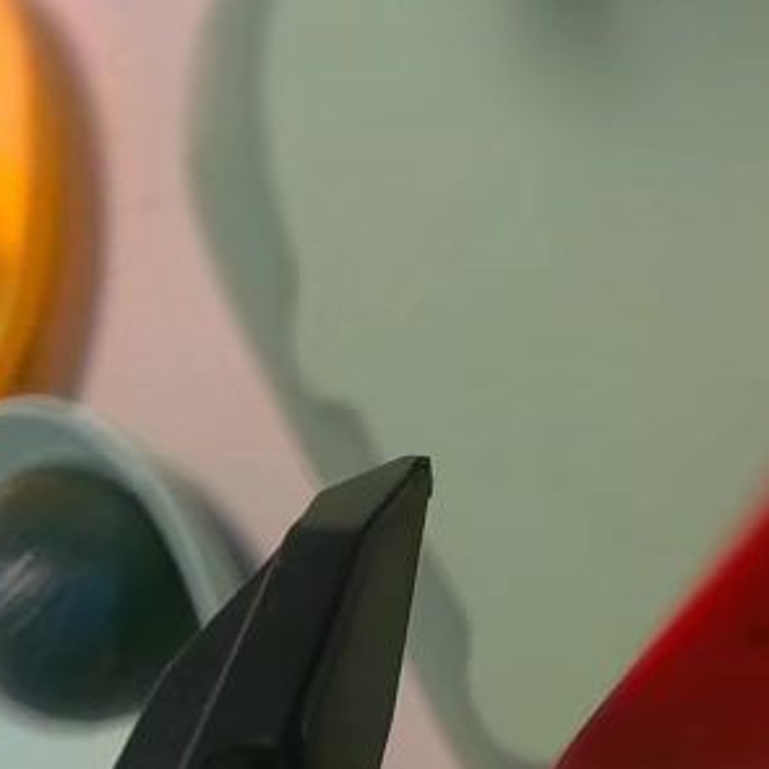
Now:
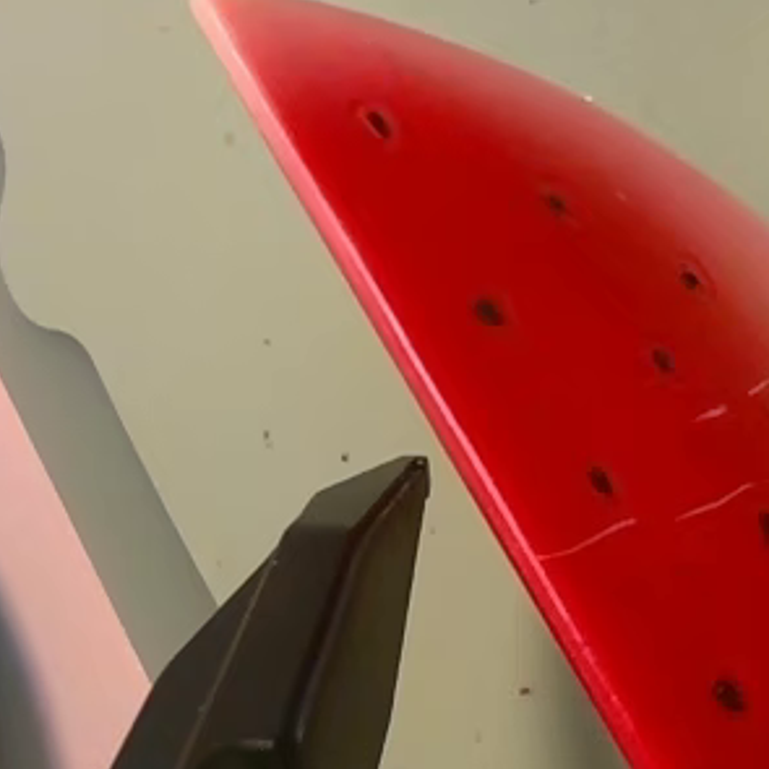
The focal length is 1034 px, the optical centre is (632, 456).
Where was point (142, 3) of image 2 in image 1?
[402, 152]
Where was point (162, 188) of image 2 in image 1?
[419, 288]
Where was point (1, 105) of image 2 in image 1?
[297, 236]
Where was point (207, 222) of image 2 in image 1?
[453, 310]
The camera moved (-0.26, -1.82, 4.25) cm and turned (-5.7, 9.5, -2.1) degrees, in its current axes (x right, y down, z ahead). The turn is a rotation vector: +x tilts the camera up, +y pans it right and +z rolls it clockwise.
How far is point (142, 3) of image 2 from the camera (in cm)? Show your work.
Same point in image 1: (402, 152)
Lens distortion: small
Corrected for the turn = (402, 152) rotated by (5.7, -9.5, 2.1) degrees = (215, 4)
Parallax in x = 215 - 142 = 73 px
Pixels from centre = 215 - 632 = -417 px
Depth = (focal length · move right - pixels from centre · move ahead) / parallax = (1034 · (-0.26) - (-417) · 4.25) / 73 = (-268.84 - (-1772.25)) / 73 = 1503.41 / 73 = 20.6 cm
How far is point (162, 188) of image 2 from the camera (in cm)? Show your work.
Same point in image 1: (419, 288)
Lens distortion: small
Corrected for the turn = (419, 288) rotated by (5.7, -9.5, 2.1) degrees = (234, 157)
Parallax in x = 234 - 162 = 72 px
Pixels from centre = 234 - 632 = -398 px
Depth = (focal length · move right - pixels from centre · move ahead) / parallax = (1034 · (-0.26) - (-398) · 4.25) / 72 = (-268.84 - (-1691.5)) / 72 = 1422.66 / 72 = 19.8 cm
